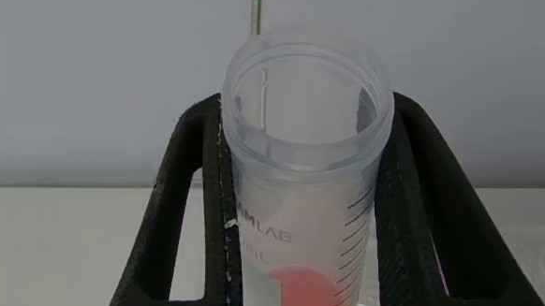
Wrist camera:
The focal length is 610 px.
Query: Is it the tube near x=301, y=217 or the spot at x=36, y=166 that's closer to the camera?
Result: tube near x=301, y=217
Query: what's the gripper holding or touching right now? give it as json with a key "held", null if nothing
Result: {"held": "clear plastic tube with graduation marks"}
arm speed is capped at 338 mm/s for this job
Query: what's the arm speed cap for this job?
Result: the arm speed is capped at 338 mm/s.
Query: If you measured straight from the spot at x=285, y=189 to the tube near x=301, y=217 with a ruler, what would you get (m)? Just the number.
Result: 0.009
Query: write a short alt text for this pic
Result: open clear lab tube between black gripper fingers
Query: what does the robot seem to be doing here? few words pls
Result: gripping an open plastic tube
